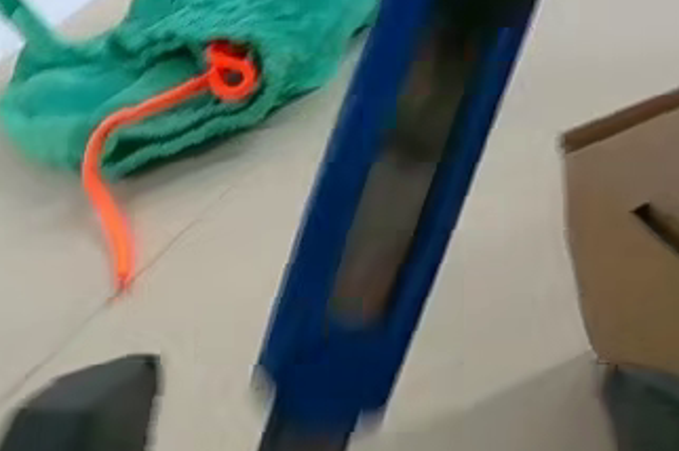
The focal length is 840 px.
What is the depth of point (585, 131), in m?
0.176
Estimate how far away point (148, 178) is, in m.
0.402
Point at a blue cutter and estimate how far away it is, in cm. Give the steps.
Position in the image: (351, 361)
Edges: (314, 188), (447, 236)
Span in pixels = sqrt((447 - 314)^2 + (236 - 188)^2) = 141 px
Real span ≈ 1.6 cm
Distance = focal length * real span / span in pixels = 840 * 1.6 / 141 = 9.5 cm
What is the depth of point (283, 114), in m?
0.411
